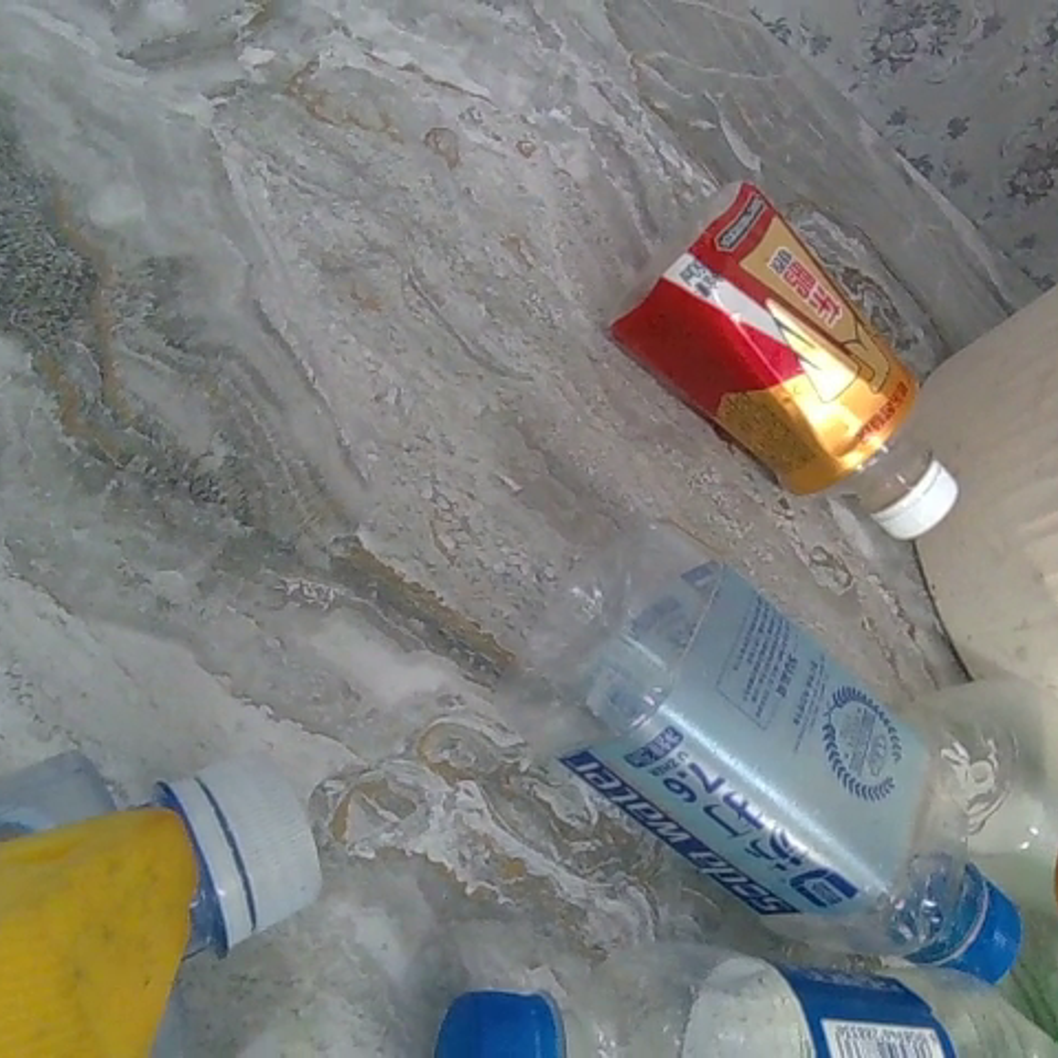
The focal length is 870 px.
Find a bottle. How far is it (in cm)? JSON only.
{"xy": [664, 677], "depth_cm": 19.3}
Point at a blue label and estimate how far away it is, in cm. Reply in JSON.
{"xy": [865, 1015], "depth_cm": 19.5}
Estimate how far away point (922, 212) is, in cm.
46.1
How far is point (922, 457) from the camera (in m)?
0.299
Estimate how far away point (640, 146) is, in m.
0.347
